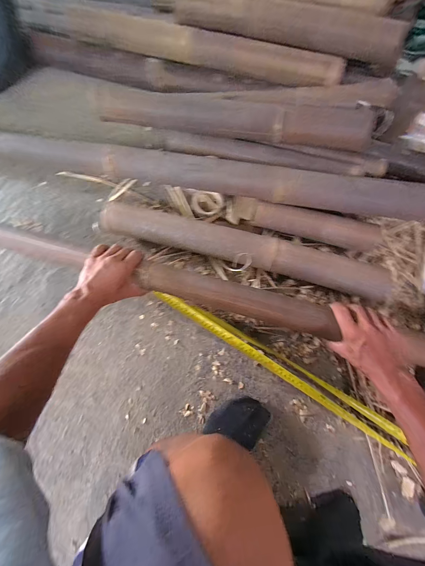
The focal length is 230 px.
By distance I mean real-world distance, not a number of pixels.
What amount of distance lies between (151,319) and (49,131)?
2.035ft

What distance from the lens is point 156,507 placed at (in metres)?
0.140

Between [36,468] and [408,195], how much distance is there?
98.0 centimetres

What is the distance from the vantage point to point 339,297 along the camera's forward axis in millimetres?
568

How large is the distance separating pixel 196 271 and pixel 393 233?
1.650 feet

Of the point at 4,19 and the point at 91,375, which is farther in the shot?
the point at 4,19

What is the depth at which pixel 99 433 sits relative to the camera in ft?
1.742

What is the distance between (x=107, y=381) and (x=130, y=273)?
0.921 feet

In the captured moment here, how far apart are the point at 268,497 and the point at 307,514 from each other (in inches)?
17.99

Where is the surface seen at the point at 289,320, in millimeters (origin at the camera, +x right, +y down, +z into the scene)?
(149, 73, 454)

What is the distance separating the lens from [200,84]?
2.268ft

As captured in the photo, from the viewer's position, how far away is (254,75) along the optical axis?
2.109 feet

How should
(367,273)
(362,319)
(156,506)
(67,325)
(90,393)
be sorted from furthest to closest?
(90,393) > (367,273) > (362,319) > (67,325) > (156,506)

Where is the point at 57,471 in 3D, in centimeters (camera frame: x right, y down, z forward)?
(-33.7, 41.1, 51.3)

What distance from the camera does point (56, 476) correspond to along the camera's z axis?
0.510m

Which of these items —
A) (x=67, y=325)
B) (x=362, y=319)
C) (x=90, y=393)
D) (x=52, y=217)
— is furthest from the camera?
(x=52, y=217)

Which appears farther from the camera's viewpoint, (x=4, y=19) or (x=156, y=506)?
(x=4, y=19)

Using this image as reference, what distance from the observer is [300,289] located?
55.1 cm

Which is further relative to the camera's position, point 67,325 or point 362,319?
point 362,319

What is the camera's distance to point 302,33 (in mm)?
563

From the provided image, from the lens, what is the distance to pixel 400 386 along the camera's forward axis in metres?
0.367

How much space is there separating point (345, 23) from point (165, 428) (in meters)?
0.989

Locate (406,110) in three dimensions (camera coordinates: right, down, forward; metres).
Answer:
(0.440, -0.391, 0.531)
